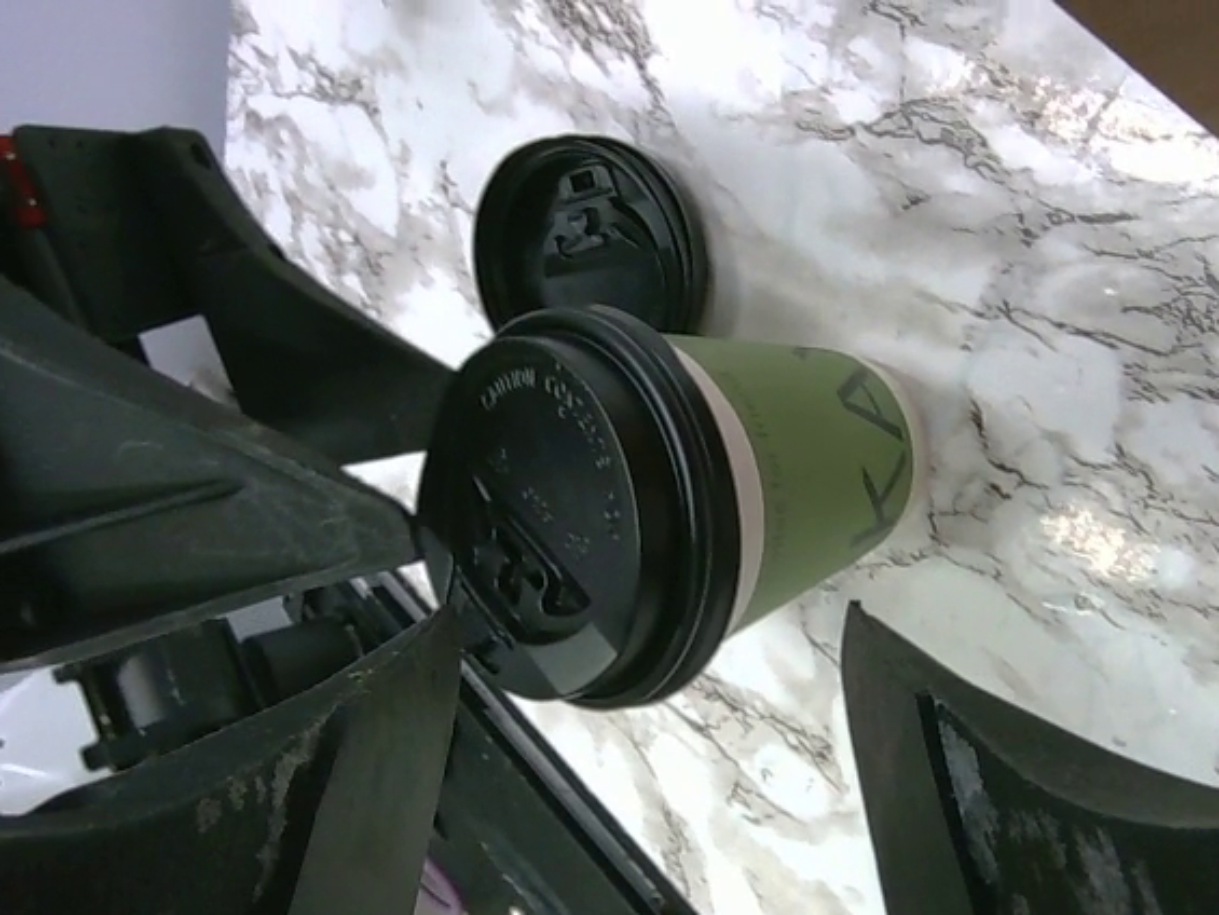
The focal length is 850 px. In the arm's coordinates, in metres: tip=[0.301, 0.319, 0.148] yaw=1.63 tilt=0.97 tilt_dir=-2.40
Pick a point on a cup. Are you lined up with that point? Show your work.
Cup: at (637, 486)
Going straight down, the gripper lands at: (707, 615)
Offset right in the image ≈ -0.007 m
Offset up in the image ≈ 0.024 m
Image right, in the arm's axes = (cos(yaw), sin(yaw)) = (cos(1.63), sin(1.63)) = (-0.059, 0.998)
Image up, in the arm's axes = (-sin(yaw), cos(yaw)) = (-0.998, -0.059)
Move = offset right × image right + offset up × image up = -0.007 × (-0.059, 0.998) + 0.024 × (-0.998, -0.059) = (-0.024, -0.008) m
Target = tip + move = (0.301, 0.319) + (-0.024, -0.008) = (0.277, 0.311) m
Distance to move = √((-0.024)² + (-0.008)²) = 0.025 m
Lined up (within 0.02 m)? 0.025 ≥ 0.02, so no
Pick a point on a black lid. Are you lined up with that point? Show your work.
Black lid: at (583, 225)
Going straight down, the gripper lands at: (707, 615)
Offset right in the image ≈ -0.135 m
Offset up in the image ≈ 0.096 m
Image right, in the arm's axes = (cos(yaw), sin(yaw)) = (cos(1.63), sin(1.63)) = (-0.059, 0.998)
Image up, in the arm's axes = (-sin(yaw), cos(yaw)) = (-0.998, -0.059)
Move = offset right × image right + offset up × image up = -0.135 × (-0.059, 0.998) + 0.096 × (-0.998, -0.059) = (-0.088, -0.140) m
Target = tip + move = (0.301, 0.319) + (-0.088, -0.140) = (0.213, 0.179) m
Distance to move = √((-0.088)² + (-0.140)²) = 0.165 m
Lined up (within 0.02 m)? 0.165 ≥ 0.02, so no
